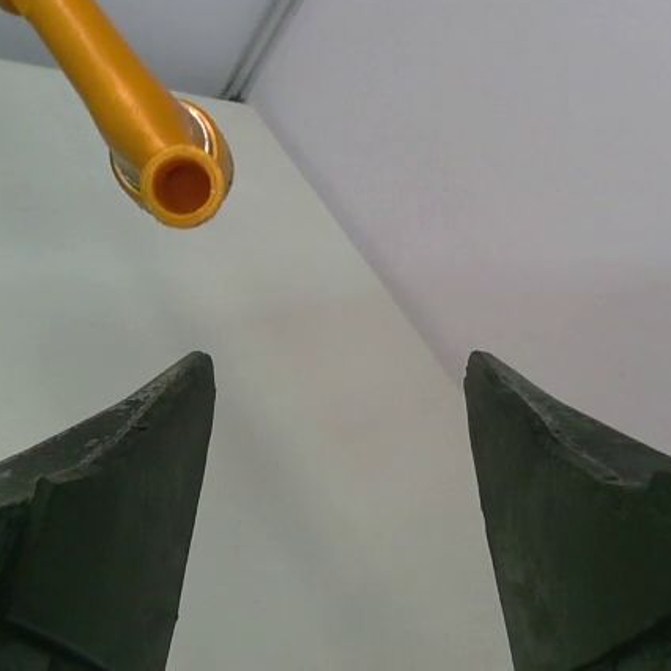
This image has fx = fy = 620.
From the end effector fingertips to the spout @ [107, 65] it is 96 mm.
